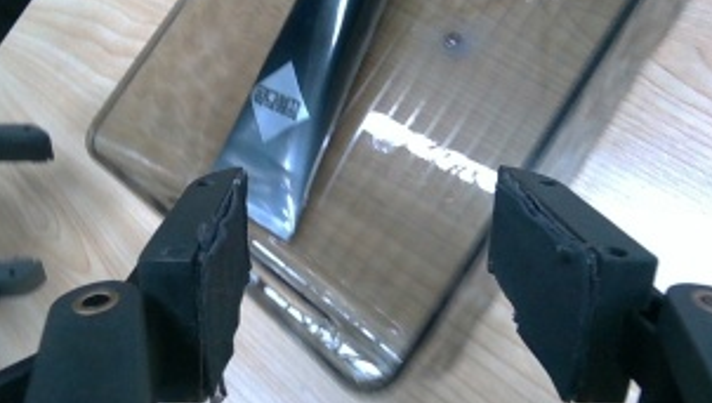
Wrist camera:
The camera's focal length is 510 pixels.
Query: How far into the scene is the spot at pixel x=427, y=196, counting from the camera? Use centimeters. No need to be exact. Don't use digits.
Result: twenty-two centimetres
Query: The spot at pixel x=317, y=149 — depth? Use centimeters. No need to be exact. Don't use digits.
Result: twenty-three centimetres
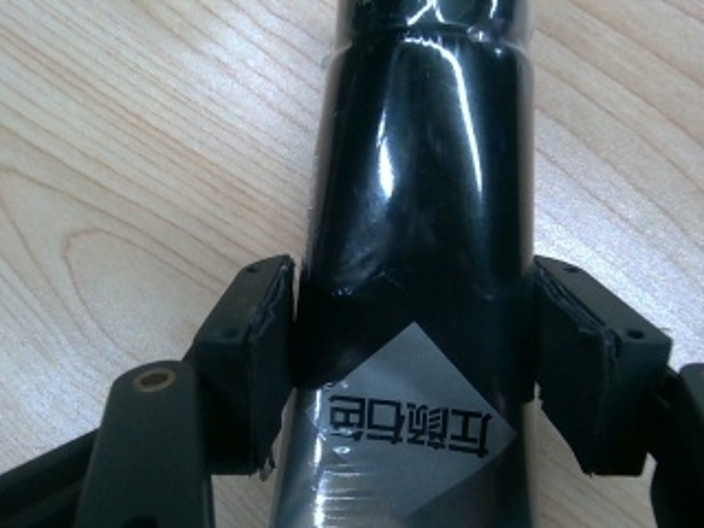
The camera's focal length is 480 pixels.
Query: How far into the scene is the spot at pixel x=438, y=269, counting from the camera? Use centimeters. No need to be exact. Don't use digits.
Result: eight centimetres
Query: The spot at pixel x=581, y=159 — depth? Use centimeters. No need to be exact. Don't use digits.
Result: eleven centimetres
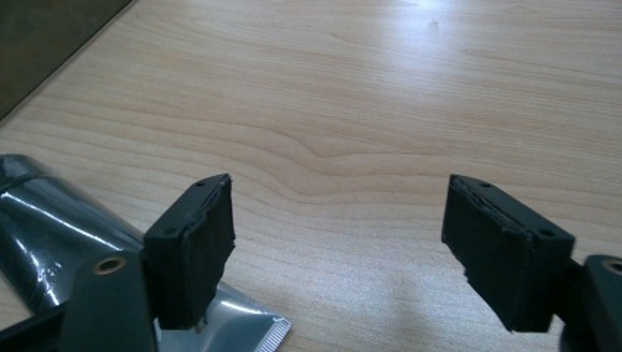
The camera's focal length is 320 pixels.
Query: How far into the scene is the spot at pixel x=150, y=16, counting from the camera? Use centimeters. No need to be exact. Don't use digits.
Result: twenty-six centimetres
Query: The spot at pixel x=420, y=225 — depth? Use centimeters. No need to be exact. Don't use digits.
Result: fifteen centimetres
